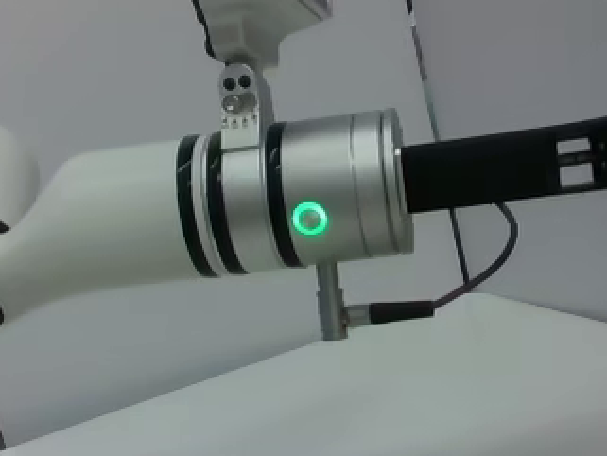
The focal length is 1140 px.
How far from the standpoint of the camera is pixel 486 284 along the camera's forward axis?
3.147 ft

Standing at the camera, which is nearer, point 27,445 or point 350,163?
point 350,163

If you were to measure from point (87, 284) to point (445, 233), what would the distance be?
55.7 cm

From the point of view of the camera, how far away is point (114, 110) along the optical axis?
2.828 ft

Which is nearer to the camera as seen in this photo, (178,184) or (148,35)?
(178,184)

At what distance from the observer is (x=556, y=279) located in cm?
86.1

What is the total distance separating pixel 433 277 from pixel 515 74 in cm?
20.8

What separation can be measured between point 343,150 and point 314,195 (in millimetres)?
20

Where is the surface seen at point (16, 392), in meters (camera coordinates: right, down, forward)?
(-0.220, 0.126, 0.871)

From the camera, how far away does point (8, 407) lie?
87.1 cm

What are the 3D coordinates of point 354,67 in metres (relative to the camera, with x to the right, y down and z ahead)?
(0.041, -0.128, 0.921)

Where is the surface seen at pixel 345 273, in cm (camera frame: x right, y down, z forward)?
(3.4, 3.8, 94.4)

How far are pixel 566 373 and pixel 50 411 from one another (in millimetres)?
396

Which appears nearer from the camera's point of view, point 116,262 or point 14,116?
point 116,262

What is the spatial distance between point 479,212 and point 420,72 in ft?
0.41

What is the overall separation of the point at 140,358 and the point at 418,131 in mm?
293

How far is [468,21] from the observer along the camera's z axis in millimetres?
869

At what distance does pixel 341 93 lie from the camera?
92.1 cm

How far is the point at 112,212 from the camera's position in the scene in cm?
43.5

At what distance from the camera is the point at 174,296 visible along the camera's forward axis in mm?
900

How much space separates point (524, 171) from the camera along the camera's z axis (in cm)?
41.9
